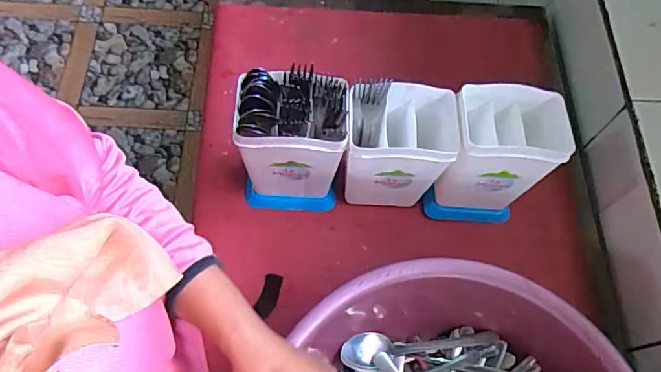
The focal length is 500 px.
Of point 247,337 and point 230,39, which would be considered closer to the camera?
point 247,337

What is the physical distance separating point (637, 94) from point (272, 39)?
52.6cm

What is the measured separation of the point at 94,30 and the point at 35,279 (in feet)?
5.501

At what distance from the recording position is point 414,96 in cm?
58.4

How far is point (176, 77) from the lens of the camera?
1.583 meters

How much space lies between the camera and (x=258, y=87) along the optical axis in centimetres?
53.0

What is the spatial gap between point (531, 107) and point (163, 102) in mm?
1215

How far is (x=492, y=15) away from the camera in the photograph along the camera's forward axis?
835mm

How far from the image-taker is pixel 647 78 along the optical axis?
2.207 ft

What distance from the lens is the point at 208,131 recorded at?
0.715 m

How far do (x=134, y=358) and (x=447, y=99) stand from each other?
0.445 meters

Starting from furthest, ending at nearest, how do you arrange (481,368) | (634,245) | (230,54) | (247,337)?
(230,54) → (634,245) → (481,368) → (247,337)

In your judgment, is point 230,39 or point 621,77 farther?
point 230,39

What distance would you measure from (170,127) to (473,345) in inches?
46.18

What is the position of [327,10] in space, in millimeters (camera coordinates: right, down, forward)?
(-4, -283, 819)

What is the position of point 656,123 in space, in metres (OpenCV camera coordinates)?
(0.421, -0.080, 0.644)

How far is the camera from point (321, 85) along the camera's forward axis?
55.0 centimetres

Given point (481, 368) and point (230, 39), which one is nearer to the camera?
point (481, 368)

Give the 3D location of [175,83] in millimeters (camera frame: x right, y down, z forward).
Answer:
(-482, -316, 1570)

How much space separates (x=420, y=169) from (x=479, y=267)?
128mm

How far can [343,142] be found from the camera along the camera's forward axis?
1.736 feet

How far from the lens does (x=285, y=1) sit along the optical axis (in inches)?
33.00

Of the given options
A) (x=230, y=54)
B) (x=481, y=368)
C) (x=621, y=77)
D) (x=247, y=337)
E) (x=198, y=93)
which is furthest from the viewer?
(x=198, y=93)
